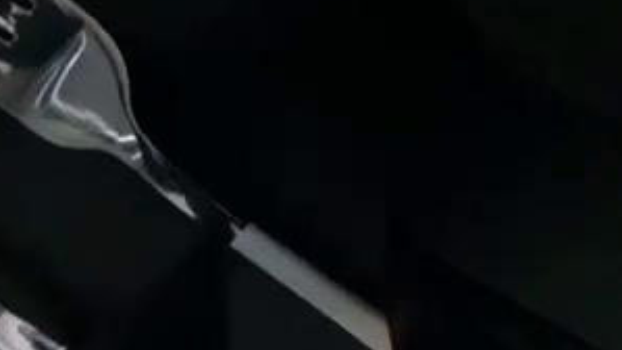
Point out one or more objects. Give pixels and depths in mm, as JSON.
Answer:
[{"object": "fork", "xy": [55, 65], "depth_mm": 91}]

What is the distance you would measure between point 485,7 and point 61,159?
0.06m

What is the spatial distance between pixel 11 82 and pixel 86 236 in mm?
26

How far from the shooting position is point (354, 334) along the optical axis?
0.11 meters

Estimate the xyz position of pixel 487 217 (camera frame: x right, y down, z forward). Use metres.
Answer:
(0.026, 0.006, 0.101)

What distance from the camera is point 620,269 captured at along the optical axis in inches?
4.11

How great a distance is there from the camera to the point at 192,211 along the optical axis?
0.10 meters

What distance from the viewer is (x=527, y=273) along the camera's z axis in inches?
4.14

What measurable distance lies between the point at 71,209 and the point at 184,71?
0.094 feet

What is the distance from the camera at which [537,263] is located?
104 millimetres

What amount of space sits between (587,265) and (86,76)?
0.257 feet

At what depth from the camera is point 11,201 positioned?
10.0cm

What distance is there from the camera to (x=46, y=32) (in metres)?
0.09

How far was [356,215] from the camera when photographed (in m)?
0.10

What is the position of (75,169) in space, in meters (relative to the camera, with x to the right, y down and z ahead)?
(-0.035, -0.001, 0.097)
